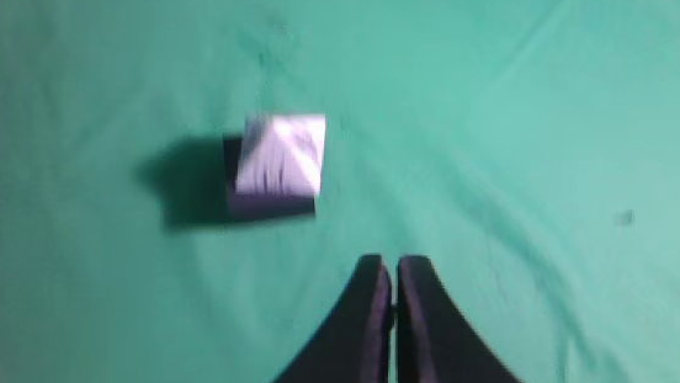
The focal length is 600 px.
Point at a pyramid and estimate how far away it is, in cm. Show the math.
Position in the image: (282, 157)
Opposite edges: (241, 152), (322, 157)
Apparent span = √((322 - 241)² + (157 - 152)²) = 81 px
True span ≈ 5.6 cm
Depth = focal length × true span / apparent span = 600 × 5.6 / 81 = 41.5 cm
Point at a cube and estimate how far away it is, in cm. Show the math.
Position in the image: (270, 203)
Opposite edges: (226, 169), (322, 164)
Apparent span = √((322 - 226)² + (169 - 164)²) = 96 px
True span ≈ 6.9 cm
Depth = focal length × true span / apparent span = 600 × 6.9 / 96 = 43.1 cm
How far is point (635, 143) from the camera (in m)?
0.531
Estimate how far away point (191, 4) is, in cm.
55.8
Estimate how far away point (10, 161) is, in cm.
48.3
